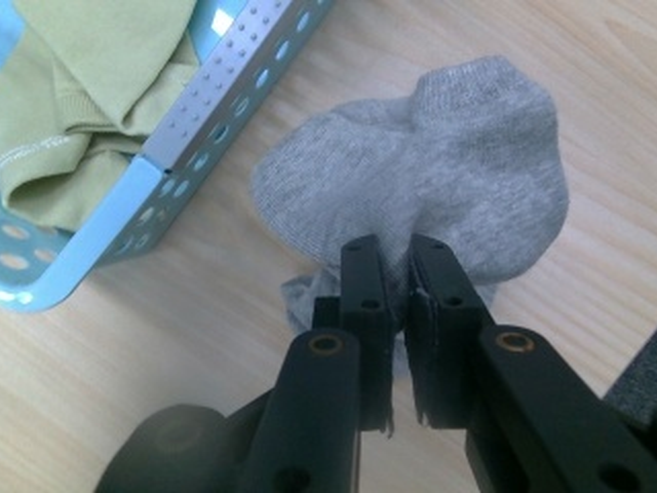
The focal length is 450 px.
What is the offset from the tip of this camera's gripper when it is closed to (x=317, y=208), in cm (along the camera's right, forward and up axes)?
(-1.8, 1.3, 1.7)

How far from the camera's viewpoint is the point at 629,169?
0.206 m

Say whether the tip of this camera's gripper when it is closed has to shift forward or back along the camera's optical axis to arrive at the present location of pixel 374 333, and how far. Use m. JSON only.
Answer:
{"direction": "back", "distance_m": 0.035}

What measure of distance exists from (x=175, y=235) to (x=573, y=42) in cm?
21.4

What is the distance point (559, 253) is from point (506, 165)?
0.434 feet

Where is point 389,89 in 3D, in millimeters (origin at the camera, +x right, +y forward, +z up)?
(29, 213, 76)

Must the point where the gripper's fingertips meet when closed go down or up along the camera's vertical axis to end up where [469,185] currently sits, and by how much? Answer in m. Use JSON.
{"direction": "up", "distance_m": 0.020}

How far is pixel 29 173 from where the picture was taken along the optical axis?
185mm

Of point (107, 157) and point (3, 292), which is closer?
point (3, 292)

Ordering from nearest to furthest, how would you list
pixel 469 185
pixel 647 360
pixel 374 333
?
1. pixel 374 333
2. pixel 469 185
3. pixel 647 360

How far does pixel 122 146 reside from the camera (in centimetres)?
21.4

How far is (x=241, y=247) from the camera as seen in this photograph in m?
0.224

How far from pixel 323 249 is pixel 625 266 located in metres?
0.169

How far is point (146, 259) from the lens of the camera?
0.228 meters

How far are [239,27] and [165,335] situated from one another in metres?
0.157

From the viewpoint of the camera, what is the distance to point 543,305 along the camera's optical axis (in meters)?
0.214

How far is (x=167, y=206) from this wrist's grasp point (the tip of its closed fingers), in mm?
125

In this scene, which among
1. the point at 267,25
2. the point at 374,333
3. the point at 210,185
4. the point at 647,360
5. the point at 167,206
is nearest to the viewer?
the point at 374,333

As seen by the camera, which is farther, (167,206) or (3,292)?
(167,206)

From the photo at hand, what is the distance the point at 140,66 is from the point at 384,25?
115 millimetres

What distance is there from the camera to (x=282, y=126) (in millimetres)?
218

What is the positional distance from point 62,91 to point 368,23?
0.145 m

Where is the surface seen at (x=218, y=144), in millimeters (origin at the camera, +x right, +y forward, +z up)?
(-49, 203, 46)

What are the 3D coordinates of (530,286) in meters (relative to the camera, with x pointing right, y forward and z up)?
(0.100, 0.214, -0.020)

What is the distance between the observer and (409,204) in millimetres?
102

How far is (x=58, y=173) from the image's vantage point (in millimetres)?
198

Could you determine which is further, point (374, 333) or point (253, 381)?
point (253, 381)
